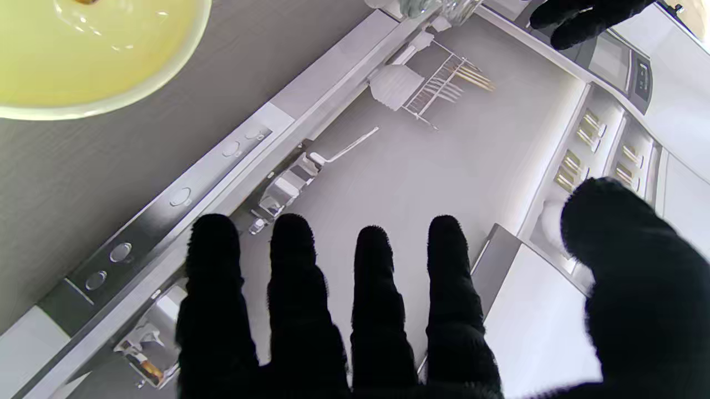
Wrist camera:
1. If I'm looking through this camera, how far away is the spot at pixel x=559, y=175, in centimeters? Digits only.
57.6
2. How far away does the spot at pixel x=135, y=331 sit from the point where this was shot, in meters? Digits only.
0.384
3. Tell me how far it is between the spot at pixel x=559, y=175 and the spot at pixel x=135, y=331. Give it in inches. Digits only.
28.5
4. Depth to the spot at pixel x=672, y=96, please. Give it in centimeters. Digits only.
78.8
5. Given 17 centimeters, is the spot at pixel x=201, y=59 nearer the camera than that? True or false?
False.
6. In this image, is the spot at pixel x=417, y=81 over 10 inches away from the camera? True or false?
True.
